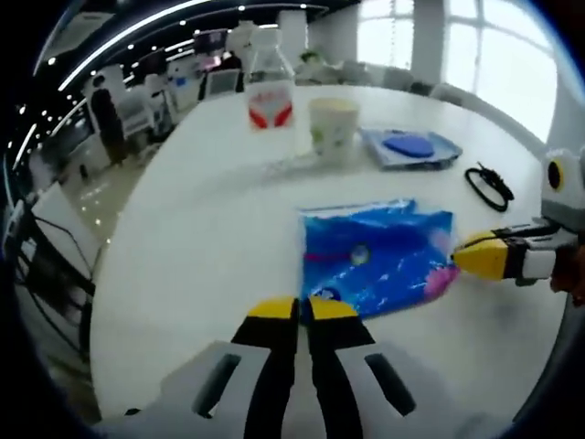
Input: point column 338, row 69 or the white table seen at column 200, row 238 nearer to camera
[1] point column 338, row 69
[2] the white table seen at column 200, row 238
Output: [2]
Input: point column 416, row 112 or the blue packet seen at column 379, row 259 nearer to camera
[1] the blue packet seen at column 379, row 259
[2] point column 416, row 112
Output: [1]
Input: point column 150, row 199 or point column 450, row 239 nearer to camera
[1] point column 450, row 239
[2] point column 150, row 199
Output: [1]
